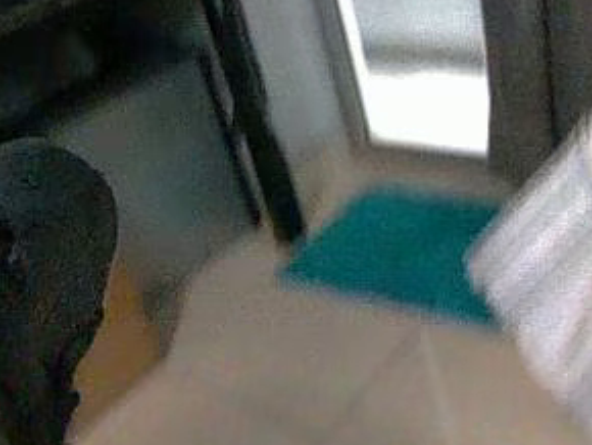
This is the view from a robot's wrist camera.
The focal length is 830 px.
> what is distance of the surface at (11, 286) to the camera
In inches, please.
~2.9 inches
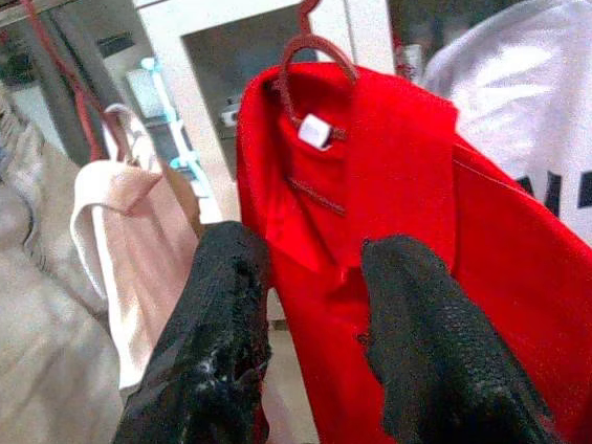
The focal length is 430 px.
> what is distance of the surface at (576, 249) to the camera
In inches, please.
~6.7 inches
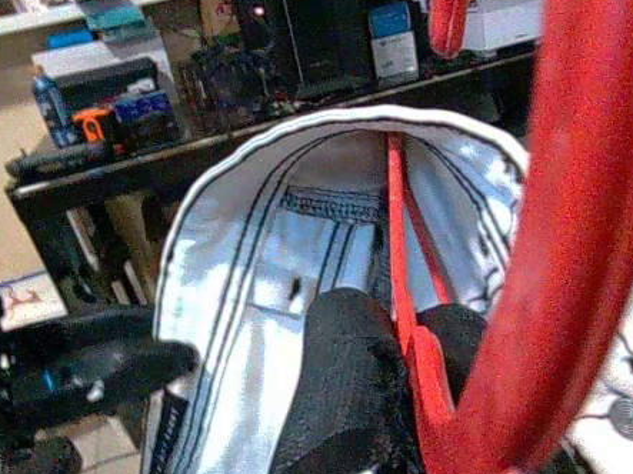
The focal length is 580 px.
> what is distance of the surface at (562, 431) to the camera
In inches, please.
~2.0 inches
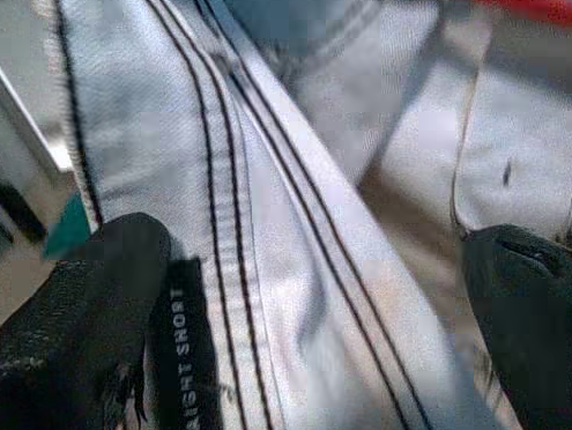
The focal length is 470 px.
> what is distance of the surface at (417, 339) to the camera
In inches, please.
~4.1 inches
